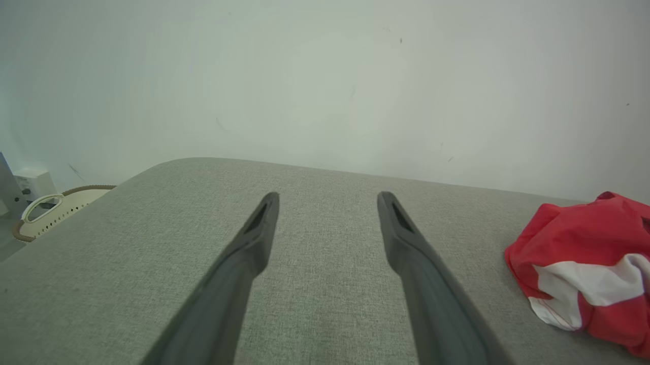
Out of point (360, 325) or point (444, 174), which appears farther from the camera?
point (444, 174)

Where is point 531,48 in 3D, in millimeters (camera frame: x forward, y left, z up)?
(485, -428, 259)

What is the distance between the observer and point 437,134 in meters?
0.566

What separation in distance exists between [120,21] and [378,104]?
22.98 inches

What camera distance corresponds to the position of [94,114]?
0.591 m

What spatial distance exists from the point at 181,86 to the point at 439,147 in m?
0.610

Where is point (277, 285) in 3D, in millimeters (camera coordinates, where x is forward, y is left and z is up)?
(212, 39, -95)

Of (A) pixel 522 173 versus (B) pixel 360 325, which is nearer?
(B) pixel 360 325

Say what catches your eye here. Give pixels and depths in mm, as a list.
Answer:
- garment (584, 268): 185 mm
- basket (55, 212): 588 mm

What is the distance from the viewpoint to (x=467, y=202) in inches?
14.90

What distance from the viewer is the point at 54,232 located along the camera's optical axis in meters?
0.262

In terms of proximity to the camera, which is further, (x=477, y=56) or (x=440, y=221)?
(x=477, y=56)

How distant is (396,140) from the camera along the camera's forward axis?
57.6 cm

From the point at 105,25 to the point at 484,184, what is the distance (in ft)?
3.091

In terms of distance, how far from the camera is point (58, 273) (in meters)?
0.209

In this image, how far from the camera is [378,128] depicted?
1.865ft

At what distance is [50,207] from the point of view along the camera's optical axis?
0.601m

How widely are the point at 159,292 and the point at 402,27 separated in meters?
0.568
